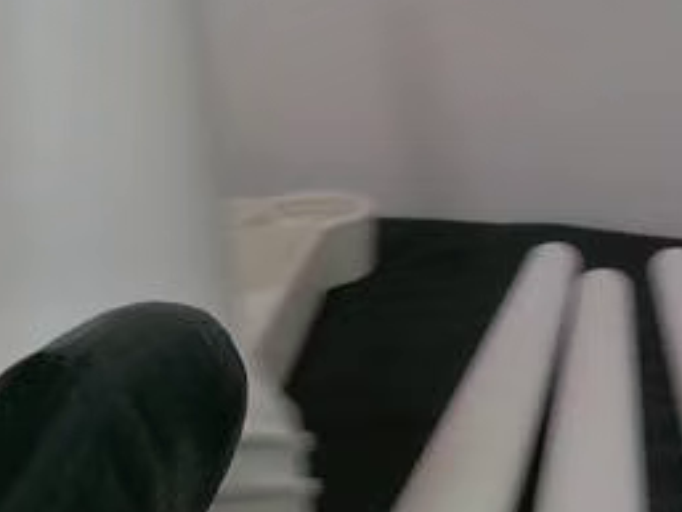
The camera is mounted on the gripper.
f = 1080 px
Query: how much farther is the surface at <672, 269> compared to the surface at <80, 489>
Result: 41.6 cm
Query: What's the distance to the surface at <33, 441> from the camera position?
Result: 7.1 cm
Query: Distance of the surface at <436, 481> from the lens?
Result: 29.0 cm
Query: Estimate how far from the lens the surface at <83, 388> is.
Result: 7.8 cm
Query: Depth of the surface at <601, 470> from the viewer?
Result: 29.0 cm
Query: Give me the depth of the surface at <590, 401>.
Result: 33.0 cm
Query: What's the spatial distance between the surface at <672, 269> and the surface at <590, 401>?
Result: 17.8 cm
